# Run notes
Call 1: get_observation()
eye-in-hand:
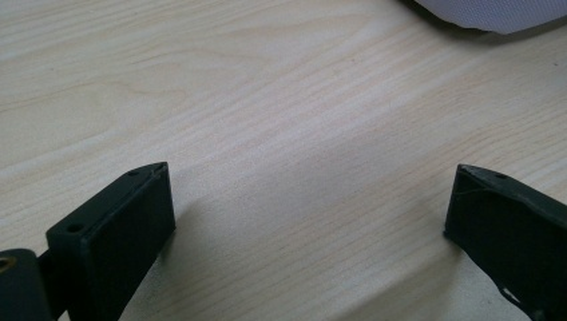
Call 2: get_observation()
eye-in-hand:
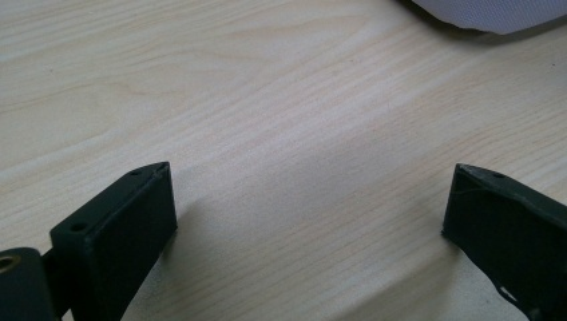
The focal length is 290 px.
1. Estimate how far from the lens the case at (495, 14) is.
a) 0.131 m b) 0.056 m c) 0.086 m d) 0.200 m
a)
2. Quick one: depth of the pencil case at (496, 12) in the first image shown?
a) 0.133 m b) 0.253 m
a)
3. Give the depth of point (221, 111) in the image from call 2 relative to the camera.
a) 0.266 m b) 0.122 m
b)
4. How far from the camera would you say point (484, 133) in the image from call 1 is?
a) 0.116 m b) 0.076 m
a)
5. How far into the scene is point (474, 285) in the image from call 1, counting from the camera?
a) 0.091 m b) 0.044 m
a)
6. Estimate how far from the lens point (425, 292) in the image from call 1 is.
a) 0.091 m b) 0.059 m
a)
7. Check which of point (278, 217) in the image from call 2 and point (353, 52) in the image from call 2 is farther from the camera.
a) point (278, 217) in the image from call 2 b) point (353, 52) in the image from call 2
b)
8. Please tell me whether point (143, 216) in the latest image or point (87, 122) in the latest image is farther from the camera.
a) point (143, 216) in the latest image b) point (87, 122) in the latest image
b)
